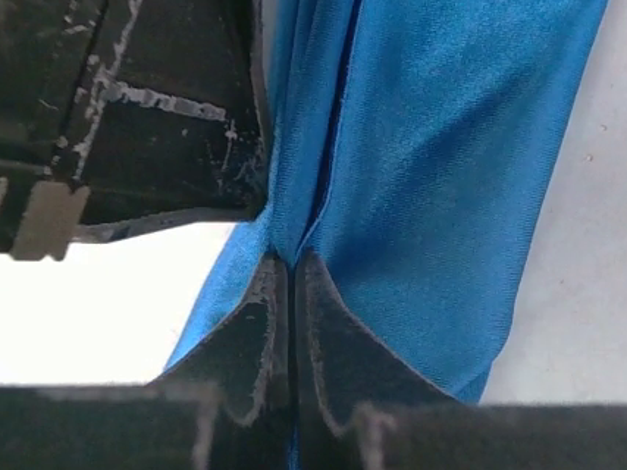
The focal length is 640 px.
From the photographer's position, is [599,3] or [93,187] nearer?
[93,187]

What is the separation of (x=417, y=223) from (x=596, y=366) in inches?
2.44

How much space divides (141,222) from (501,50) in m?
0.10

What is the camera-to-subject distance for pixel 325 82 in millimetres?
153

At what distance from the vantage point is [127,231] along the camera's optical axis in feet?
0.35

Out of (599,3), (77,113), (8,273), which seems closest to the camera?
(77,113)

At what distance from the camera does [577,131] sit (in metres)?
0.16

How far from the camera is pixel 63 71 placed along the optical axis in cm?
7.4

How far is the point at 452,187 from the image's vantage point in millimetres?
159

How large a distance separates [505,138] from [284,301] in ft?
0.25

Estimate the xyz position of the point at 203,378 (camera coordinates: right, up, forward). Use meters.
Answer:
(-0.014, -0.018, 0.081)

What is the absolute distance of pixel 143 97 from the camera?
0.11m

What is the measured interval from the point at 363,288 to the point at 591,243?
0.06 metres

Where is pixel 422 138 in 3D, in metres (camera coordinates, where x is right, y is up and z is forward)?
(0.027, 0.024, 0.156)

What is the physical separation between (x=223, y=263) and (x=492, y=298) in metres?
0.07

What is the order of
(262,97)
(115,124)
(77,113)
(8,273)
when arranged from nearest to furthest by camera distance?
(77,113) < (115,124) < (262,97) < (8,273)

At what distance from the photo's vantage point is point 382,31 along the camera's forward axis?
154 mm

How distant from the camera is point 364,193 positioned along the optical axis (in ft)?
0.52

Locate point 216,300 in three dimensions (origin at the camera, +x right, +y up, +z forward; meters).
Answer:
(-0.025, -0.017, 0.167)

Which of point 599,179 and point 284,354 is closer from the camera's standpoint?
point 284,354

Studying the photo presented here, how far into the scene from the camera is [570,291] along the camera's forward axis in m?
0.17

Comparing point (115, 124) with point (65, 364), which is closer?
point (115, 124)
